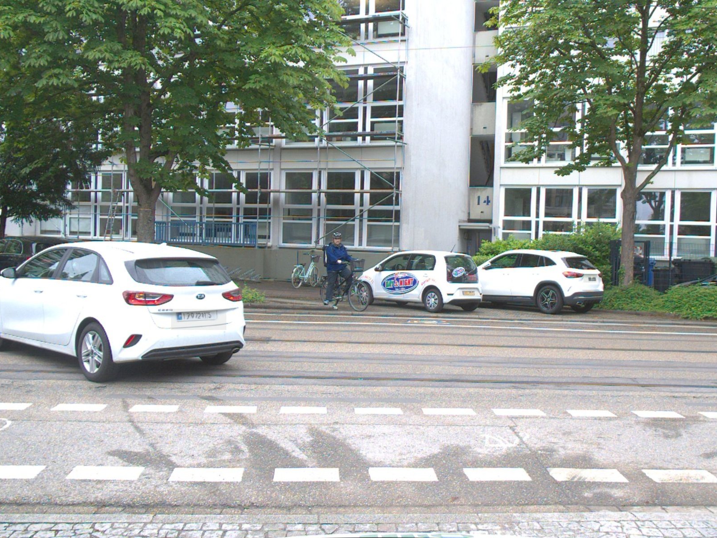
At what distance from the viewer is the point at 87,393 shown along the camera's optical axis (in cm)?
753

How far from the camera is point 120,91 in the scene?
18.7 m

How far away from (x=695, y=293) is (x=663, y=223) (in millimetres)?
13549

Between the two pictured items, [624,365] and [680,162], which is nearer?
[624,365]

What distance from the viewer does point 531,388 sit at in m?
8.30

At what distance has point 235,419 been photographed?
6.63 m

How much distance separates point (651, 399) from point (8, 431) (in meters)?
6.33

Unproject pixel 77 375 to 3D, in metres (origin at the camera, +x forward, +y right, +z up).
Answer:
(8.32, -3.19, -1.15)

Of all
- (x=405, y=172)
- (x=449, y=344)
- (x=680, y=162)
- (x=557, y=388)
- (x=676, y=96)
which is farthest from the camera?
(x=680, y=162)

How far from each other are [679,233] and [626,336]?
64.4ft

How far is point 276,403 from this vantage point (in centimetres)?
736

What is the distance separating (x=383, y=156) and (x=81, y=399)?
2067 cm

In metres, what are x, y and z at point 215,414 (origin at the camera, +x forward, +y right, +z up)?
(6.85, -1.34, -1.31)

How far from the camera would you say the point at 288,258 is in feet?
89.8

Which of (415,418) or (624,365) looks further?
(624,365)

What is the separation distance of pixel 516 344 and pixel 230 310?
5.52 m

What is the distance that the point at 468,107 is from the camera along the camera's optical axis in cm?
3319

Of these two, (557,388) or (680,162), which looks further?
(680,162)

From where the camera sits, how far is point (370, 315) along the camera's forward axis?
16.6 m

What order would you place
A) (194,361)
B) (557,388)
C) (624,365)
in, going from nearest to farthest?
(194,361) < (557,388) < (624,365)

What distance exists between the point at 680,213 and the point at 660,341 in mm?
20357

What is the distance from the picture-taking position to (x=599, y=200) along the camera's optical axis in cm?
3568

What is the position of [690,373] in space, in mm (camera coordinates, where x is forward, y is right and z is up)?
(9500, 4406, -1318)
